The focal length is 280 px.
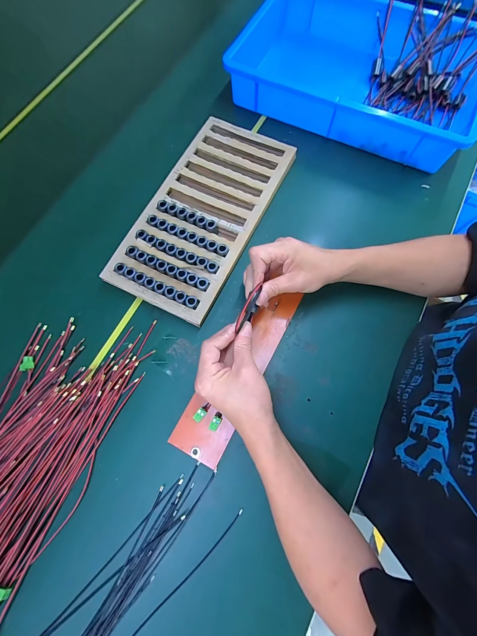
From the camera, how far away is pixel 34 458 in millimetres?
352

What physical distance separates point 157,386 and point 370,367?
309mm

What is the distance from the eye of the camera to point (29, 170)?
20.25 inches

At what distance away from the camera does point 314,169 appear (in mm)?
495

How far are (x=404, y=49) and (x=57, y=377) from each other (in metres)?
0.850

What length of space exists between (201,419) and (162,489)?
0.332 ft

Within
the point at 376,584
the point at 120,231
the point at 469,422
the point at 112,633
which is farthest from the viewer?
the point at 120,231

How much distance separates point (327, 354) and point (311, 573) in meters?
0.250

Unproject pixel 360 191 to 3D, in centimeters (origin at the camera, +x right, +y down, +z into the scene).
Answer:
(22.2, -23.2, 50.2)

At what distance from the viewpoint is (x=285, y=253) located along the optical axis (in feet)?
1.104

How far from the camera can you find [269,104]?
0.502 m

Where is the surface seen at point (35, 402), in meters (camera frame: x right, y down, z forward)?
(-0.280, 0.117, 0.380)

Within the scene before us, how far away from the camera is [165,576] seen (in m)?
0.330

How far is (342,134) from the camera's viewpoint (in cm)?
49.3

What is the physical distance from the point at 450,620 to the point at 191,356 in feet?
1.131

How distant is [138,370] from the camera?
397mm

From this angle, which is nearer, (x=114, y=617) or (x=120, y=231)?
(x=114, y=617)

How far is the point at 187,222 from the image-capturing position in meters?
0.441

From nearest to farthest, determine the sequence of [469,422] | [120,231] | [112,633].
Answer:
[469,422]
[112,633]
[120,231]

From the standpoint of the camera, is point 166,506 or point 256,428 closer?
point 256,428

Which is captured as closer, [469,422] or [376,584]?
[469,422]

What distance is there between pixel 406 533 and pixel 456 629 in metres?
0.079

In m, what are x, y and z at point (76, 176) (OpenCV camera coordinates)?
(-0.310, -0.271, 0.525)
